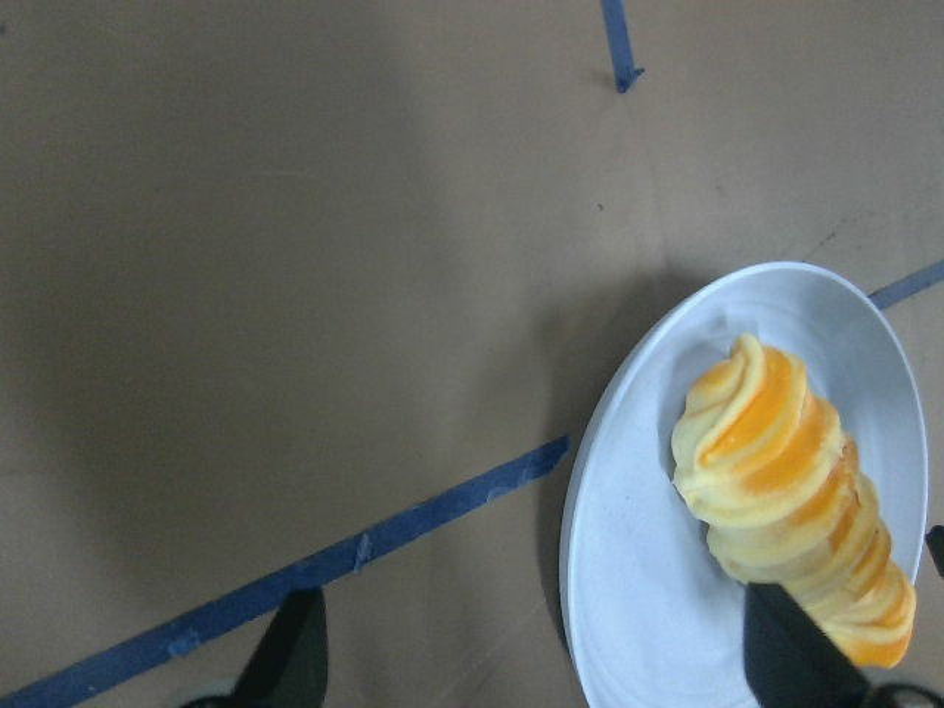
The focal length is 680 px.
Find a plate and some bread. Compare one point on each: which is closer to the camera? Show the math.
Plate: at (654, 612), depth ≈ 25.7 cm
Bread: at (769, 471), depth ≈ 22.5 cm
Comparison: 22.5 < 25.7
Closer to the camera: bread
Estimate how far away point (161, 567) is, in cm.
17.5
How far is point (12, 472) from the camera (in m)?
0.16
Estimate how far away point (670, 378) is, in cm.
25.5
